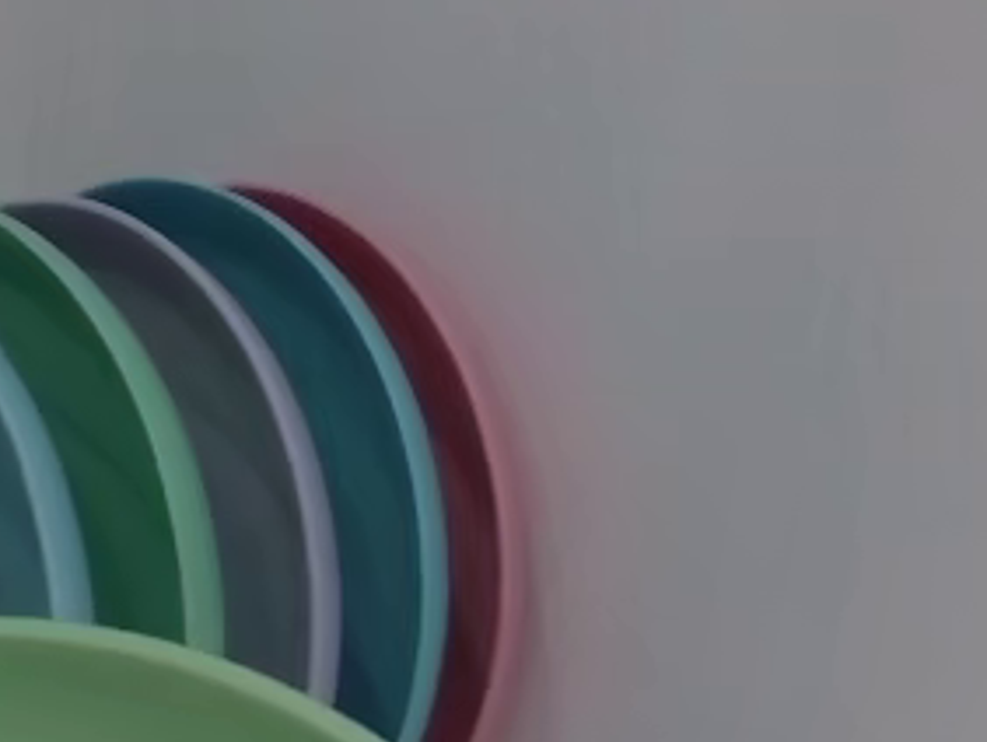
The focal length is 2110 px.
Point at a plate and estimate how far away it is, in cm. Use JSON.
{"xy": [337, 355], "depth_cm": 52.0}
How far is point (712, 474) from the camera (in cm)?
50.9
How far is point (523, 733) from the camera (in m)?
0.560
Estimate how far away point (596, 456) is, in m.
0.531
